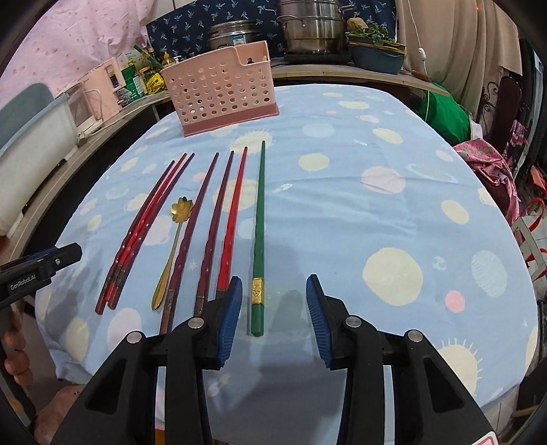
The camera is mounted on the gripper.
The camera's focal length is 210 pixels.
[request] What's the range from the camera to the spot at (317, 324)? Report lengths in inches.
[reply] 3.6
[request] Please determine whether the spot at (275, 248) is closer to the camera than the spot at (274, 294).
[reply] no
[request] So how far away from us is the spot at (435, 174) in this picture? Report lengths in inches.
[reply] 7.5
